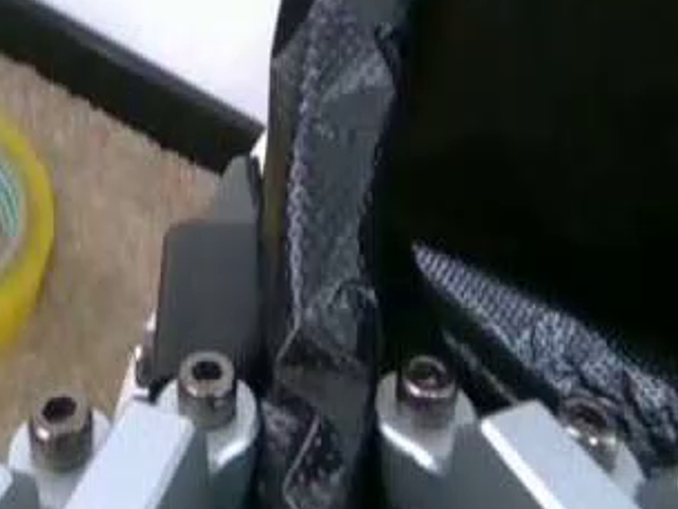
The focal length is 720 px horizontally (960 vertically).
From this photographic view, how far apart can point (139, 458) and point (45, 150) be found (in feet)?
1.48

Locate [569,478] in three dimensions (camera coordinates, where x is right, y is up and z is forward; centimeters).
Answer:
(2.4, -1.8, 8.3)

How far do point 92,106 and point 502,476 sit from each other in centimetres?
48.7

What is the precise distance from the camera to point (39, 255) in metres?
0.42

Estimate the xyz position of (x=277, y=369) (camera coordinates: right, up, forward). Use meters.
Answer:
(-0.009, -0.012, 0.104)

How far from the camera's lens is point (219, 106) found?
51.8 centimetres

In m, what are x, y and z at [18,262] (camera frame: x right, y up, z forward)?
(-0.189, -0.004, 0.406)

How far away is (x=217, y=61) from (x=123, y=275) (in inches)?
5.10

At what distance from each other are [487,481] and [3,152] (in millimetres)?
415

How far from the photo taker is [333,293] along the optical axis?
10.5 cm

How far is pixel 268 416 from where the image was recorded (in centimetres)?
10.1

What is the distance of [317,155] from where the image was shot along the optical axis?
10.8 centimetres

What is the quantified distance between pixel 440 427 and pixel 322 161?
3.2cm

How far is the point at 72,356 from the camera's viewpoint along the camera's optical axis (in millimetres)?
440

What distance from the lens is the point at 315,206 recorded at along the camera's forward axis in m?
0.11

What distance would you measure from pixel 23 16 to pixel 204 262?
428 mm

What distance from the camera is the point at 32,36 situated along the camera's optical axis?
486 millimetres

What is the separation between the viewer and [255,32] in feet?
1.57
